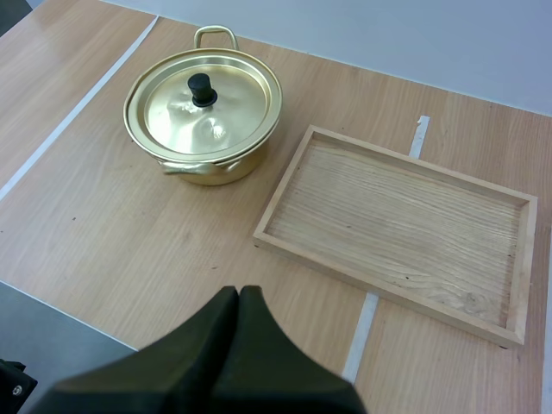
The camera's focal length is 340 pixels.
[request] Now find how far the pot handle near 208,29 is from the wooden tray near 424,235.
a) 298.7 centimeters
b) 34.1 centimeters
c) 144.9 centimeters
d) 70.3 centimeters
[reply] b
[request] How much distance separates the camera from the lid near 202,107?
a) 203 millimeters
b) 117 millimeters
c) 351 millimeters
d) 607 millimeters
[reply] c
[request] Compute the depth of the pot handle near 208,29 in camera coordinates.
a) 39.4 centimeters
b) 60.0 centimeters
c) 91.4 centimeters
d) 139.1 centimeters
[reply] a
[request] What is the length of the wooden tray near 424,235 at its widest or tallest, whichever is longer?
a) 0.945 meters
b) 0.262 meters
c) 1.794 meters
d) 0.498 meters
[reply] b
